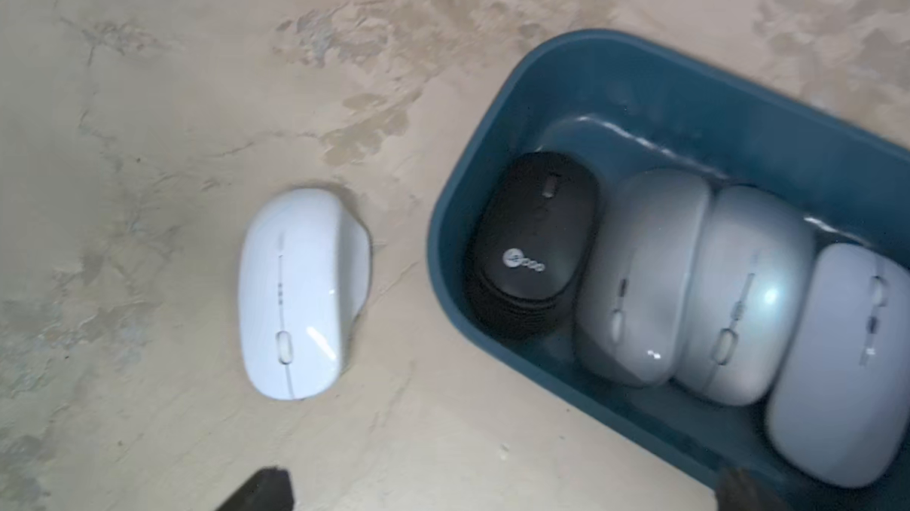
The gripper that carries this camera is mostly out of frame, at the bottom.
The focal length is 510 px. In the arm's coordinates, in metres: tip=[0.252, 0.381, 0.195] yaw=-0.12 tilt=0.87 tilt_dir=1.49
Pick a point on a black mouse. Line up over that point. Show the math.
Black mouse: at (536, 223)
Spot straight below the gripper: (521, 470)
Error right in the picture ≈ 0.010 m
Error up in the picture ≈ 0.112 m
Picture right, in the arm's axes = (cos(yaw), sin(yaw)) = (cos(-0.12), sin(-0.12)) = (0.993, -0.120)
Picture up, in the arm's axes = (-sin(yaw), cos(yaw)) = (0.120, 0.993)
Move = error right × picture right + error up × picture up = 0.010 × (0.993, -0.120) + 0.112 × (0.120, 0.993) = (0.023, 0.110) m
Goal = tip + move = (0.252, 0.381) + (0.023, 0.110) = (0.275, 0.491) m
Length of the move = √(0.023² + 0.110²) = 0.112 m
Already lined up (within 0.02 m)? 0.112 ≥ 0.02, so no
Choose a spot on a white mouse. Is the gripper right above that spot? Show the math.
White mouse: at (306, 245)
Spot straight below the gripper: (521, 470)
Error right in the picture ≈ -0.115 m
Error up in the picture ≈ 0.103 m
Picture right, in the arm's axes = (cos(yaw), sin(yaw)) = (cos(-0.12), sin(-0.12)) = (0.993, -0.120)
Picture up, in the arm's axes = (-sin(yaw), cos(yaw)) = (0.120, 0.993)
Move = error right × picture right + error up × picture up = -0.115 × (0.993, -0.120) + 0.103 × (0.120, 0.993) = (-0.102, 0.116) m
Goal = tip + move = (0.252, 0.381) + (-0.102, 0.116) = (0.150, 0.497) m
Length of the move = √((-0.102)² + 0.116²) = 0.154 m
Lined up (within 0.02 m)? 0.154 ≥ 0.02, so no
